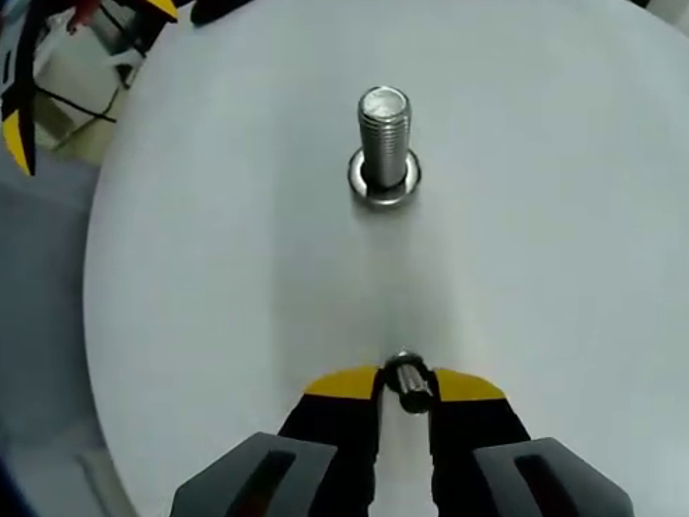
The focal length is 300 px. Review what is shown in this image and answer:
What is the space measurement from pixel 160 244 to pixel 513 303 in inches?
8.38

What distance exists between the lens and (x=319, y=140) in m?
0.167

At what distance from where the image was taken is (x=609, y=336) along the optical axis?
0.385 ft

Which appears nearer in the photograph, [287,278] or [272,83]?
[287,278]

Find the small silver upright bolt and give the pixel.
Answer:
(409, 378)

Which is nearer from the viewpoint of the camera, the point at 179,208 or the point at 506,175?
the point at 506,175

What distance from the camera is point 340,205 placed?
15.7 centimetres

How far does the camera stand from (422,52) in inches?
6.91

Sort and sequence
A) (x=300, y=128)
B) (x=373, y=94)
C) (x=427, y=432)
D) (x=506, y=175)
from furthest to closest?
1. (x=300, y=128)
2. (x=506, y=175)
3. (x=427, y=432)
4. (x=373, y=94)

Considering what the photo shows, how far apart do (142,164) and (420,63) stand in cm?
22.6

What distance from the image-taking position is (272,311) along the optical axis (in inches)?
5.89

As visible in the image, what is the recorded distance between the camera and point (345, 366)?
139mm

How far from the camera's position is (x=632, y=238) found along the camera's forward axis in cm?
12.6

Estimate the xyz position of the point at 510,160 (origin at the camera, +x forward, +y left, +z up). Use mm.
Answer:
(149, -96, 58)

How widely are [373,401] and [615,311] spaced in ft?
0.508

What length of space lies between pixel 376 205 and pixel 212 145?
0.412 ft

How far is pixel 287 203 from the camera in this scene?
0.529ft

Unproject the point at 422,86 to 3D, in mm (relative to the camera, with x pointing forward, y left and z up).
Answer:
(168, -48, 114)
